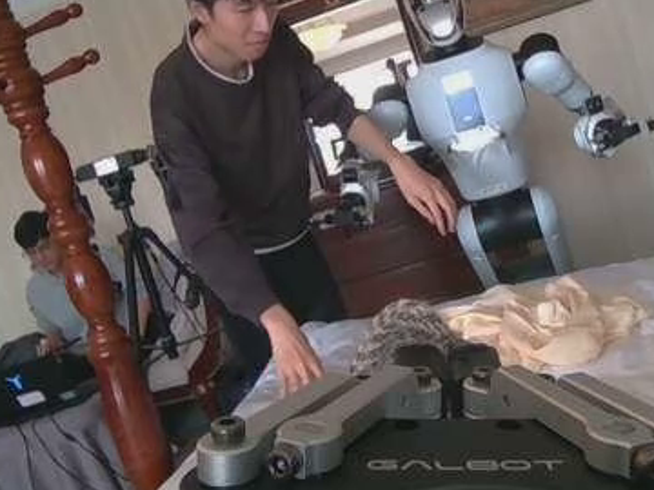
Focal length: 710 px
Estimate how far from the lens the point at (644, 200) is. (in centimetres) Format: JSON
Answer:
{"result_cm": 334.9}
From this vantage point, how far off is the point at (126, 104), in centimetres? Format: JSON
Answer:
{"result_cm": 396.4}
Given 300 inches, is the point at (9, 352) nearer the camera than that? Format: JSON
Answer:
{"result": true}
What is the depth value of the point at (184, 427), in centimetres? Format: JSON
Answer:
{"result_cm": 345.1}
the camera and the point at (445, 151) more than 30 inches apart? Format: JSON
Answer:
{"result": true}
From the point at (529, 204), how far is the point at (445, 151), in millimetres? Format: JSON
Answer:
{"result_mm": 265}
